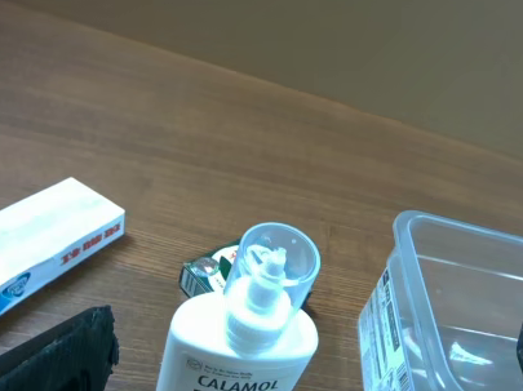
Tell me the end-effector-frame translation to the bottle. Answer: 28 mm to the left, 47 mm down and 41 mm forward, relative to the hand.
